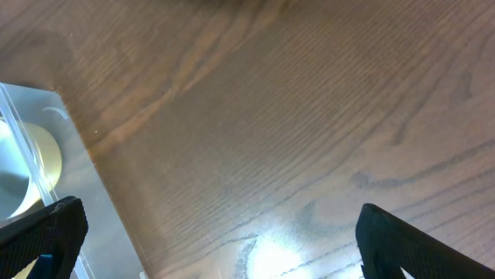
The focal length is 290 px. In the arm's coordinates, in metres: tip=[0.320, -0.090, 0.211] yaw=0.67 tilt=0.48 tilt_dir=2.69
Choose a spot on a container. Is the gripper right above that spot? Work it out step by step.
Container: pixel (24, 106)
Spot straight below the gripper: (263, 151)
Gap right in the image ≈ -0.259 m
Gap up in the image ≈ 0.048 m
Image right, in the arm's axes = (cos(yaw), sin(yaw)) = (cos(0.67), sin(0.67)) = (0.784, 0.621)
Image up, in the arm's axes = (-sin(yaw), cos(yaw)) = (-0.621, 0.784)
Move = gap right × image right + gap up × image up = -0.259 × (0.784, 0.621) + 0.048 × (-0.621, 0.784) = (-0.233, -0.123) m
New position = tip + move = (0.320, -0.090) + (-0.233, -0.123) = (0.087, -0.213) m
Length of the move = √((-0.233)² + (-0.123)²) = 0.263 m
Lined up (within 0.02 m)? 0.263 ≥ 0.02, so no
